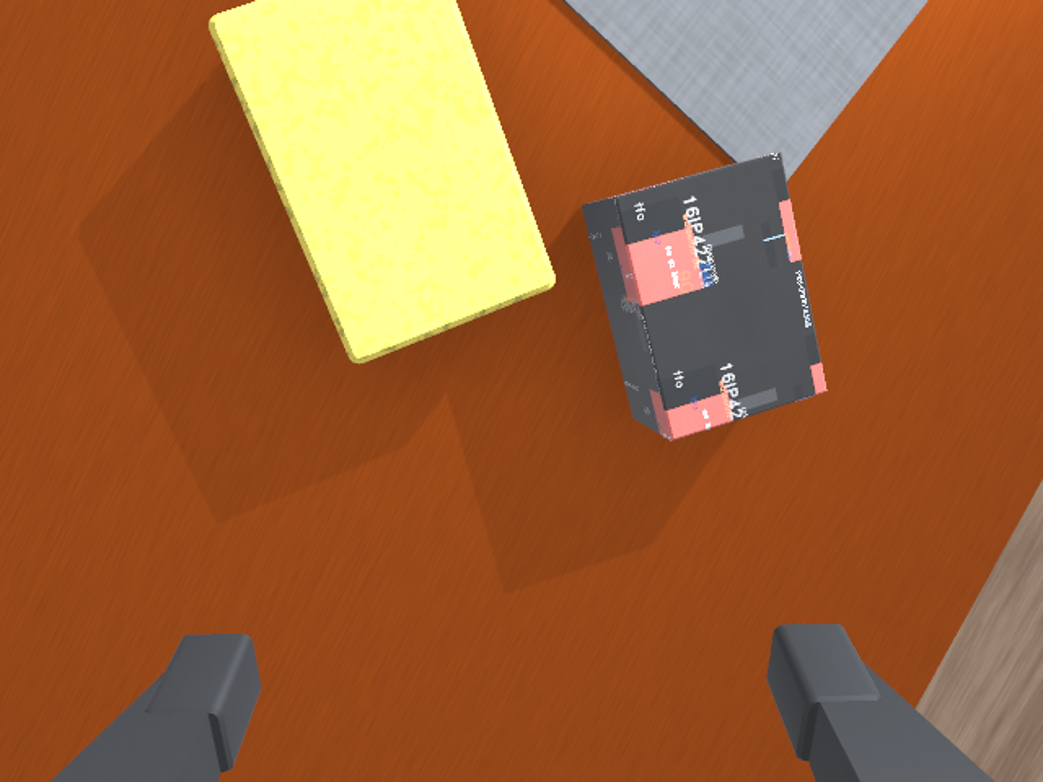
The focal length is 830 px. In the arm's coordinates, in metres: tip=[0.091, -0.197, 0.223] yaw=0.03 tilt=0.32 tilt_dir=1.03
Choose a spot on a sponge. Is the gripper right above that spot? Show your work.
Sponge: pixel (385, 162)
Where the gripper would land: (421, 413)
Offset right in the image ≈ -0.011 m
Offset up in the image ≈ 0.086 m
Image right, in the arm's axes = (cos(yaw), sin(yaw)) = (cos(0.03), sin(0.03)) = (1.000, 0.030)
Image up, in the arm's axes = (-sin(yaw), cos(yaw)) = (-0.030, 1.000)
Move = offset right × image right + offset up × image up = -0.011 × (1.000, 0.030) + 0.086 × (-0.030, 1.000) = (-0.014, 0.086) m
Target = tip + move = (0.091, -0.197) + (-0.014, 0.086) = (0.077, -0.111) m
Length of the move = √((-0.014)² + 0.086²) = 0.087 m
Lined up (within 0.02 m)? 0.087 ≥ 0.02, so no
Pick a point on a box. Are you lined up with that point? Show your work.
Box: pixel (706, 297)
Where the gripper would land: (421, 413)
Offset right in the image ≈ 0.092 m
Offset up in the image ≈ 0.043 m
Image right, in the arm's axes = (cos(yaw), sin(yaw)) = (cos(0.03), sin(0.03)) = (1.000, 0.030)
Image up, in the arm's axes = (-sin(yaw), cos(yaw)) = (-0.030, 1.000)
Move = offset right × image right + offset up × image up = 0.092 × (1.000, 0.030) + 0.043 × (-0.030, 1.000) = (0.091, 0.046) m
Target = tip + move = (0.091, -0.197) + (0.091, 0.046) = (0.182, -0.151) m
Length of the move = √(0.091² + 0.046²) = 0.102 m
Lined up (within 0.02 m)? 0.102 ≥ 0.02, so no
